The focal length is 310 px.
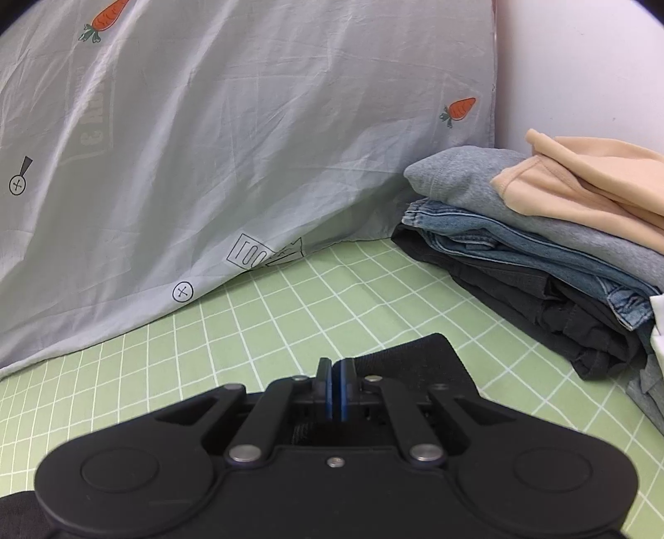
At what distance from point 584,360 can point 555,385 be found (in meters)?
0.041

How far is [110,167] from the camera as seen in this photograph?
0.872 feet

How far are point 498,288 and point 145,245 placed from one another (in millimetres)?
407

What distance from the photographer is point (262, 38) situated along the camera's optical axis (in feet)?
0.820

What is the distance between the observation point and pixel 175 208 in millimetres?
322

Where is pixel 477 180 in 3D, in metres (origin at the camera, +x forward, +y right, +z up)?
(0.243, 0.124, 0.095)

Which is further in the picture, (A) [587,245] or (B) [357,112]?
(B) [357,112]

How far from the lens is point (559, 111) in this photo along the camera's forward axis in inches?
12.52

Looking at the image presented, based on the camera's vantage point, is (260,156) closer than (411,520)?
No

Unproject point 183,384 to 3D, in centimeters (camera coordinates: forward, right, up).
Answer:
(26.1, -14.8, -9.3)

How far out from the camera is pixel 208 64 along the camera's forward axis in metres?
0.248

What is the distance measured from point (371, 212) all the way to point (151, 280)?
309 millimetres

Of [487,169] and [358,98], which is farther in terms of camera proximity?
[358,98]

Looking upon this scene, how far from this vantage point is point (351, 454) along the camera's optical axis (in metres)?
0.056

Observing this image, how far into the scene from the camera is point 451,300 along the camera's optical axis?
32.2 cm

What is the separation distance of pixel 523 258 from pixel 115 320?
0.479 m

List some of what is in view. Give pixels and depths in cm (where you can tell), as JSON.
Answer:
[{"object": "sheet", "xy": [291, 299], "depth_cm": 35.4}, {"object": "dark garment", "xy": [415, 361]}]

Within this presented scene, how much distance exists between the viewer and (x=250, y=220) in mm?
360
